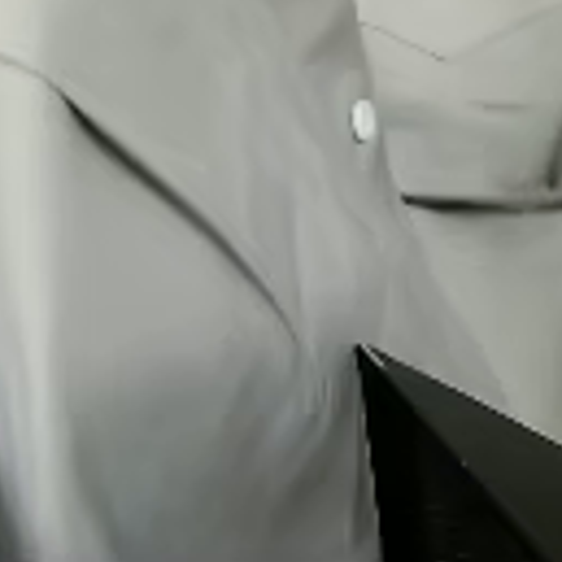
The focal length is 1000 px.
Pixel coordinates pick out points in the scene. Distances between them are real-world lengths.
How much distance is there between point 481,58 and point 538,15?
2.8 centimetres

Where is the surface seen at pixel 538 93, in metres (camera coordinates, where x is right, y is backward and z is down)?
(0.097, -0.399, -0.072)

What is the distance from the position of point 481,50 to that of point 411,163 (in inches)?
2.32

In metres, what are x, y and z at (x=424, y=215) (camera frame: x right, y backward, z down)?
(0.054, -0.394, -0.025)

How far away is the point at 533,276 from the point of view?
1.176 ft

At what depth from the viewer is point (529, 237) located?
1.209 feet

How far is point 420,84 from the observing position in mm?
421

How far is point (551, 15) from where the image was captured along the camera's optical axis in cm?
41.5

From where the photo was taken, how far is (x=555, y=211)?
14.58 inches

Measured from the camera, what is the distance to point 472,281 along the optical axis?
14.48 inches

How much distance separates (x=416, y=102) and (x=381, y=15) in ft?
0.192

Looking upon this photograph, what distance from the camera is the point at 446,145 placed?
40.3 cm

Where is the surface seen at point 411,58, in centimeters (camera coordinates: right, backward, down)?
(5.4, -43.0, -9.3)

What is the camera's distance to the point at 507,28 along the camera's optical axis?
42.2 centimetres

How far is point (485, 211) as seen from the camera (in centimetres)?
38.3
